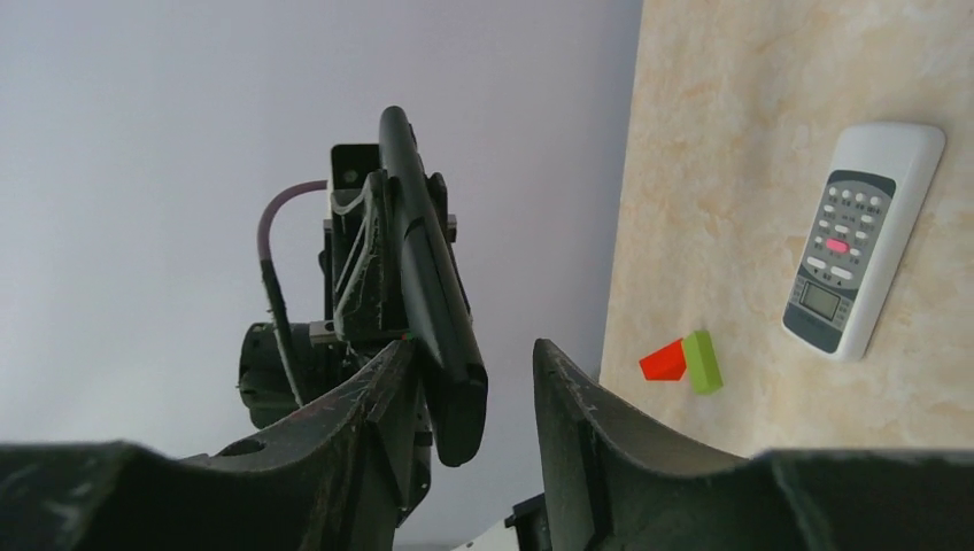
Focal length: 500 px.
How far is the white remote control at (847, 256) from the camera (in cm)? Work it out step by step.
True size ~ 13.0 cm
Edges: (813, 347), (899, 123)
Apparent size = sqrt((899 - 813)**2 + (347 - 123)**2) = 240 px
Distance = focal length * true size / apparent size = 500 * 13.0 / 240 = 27.1 cm
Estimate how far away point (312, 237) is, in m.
0.66
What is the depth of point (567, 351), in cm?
73.5
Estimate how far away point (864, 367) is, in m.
0.28
